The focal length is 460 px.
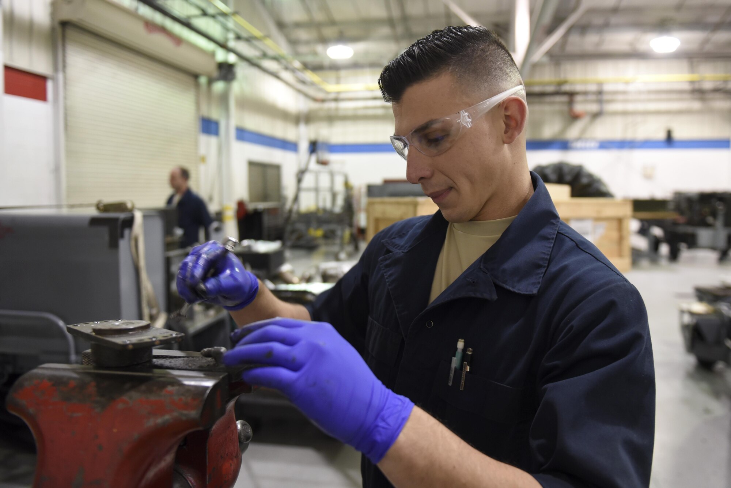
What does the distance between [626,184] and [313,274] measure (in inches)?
412

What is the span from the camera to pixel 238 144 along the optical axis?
30.3ft

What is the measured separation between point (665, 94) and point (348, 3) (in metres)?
8.18

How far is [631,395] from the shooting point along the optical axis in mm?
744

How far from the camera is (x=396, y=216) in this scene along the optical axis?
3.08 m

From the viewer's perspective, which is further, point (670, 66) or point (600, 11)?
point (670, 66)

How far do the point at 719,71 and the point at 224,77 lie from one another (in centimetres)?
1173

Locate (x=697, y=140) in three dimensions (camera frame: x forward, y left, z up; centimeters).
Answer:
(1145, -835, 259)

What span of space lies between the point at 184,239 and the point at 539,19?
458 centimetres

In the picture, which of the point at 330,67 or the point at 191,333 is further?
the point at 330,67

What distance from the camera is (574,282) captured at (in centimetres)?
87

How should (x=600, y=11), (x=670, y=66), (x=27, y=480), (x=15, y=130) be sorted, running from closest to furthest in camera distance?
(x=27, y=480) → (x=15, y=130) → (x=600, y=11) → (x=670, y=66)

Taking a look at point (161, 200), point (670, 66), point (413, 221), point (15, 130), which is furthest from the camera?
point (670, 66)

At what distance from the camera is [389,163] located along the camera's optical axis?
40.3 ft

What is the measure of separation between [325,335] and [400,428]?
0.19 meters

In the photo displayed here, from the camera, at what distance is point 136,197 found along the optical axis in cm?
648

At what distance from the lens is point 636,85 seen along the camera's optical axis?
11219 millimetres

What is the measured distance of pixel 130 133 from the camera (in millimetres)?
6305

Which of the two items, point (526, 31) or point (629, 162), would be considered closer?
point (526, 31)

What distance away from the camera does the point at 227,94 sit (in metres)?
8.52

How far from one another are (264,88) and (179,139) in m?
3.67

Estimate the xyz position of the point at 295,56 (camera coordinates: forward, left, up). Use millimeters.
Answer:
(10188, 1575, 4197)

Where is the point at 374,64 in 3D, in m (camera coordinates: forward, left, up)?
(11.59, -0.24, 4.58)
